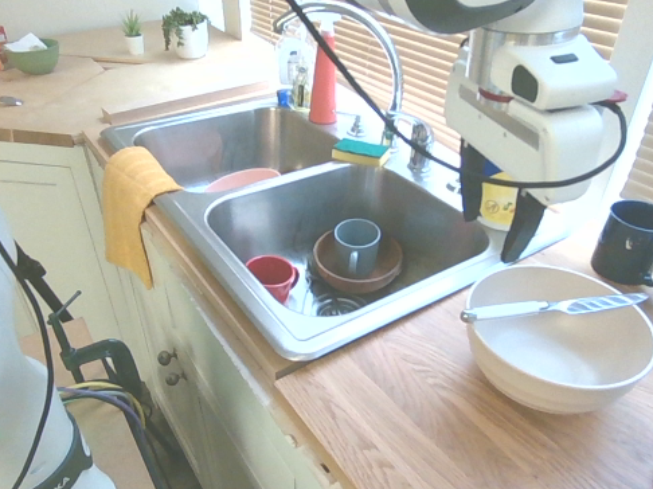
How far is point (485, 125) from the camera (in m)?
0.497
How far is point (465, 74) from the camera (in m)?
0.515
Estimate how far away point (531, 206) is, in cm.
46.9
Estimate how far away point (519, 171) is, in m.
0.458
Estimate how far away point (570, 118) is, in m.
0.394
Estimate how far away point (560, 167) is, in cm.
40.4
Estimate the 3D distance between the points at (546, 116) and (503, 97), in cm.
6.1
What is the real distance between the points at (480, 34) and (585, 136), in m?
0.118
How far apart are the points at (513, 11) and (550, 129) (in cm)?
8.9
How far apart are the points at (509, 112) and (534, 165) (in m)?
0.057
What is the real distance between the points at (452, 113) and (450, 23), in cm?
20.1
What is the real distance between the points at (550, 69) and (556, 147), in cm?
5.7
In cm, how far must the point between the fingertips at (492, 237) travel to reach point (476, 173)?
6.9
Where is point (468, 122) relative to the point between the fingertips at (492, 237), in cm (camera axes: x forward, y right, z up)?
-3.4, -3.6, 11.2
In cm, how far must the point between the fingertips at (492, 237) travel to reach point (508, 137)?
12.9
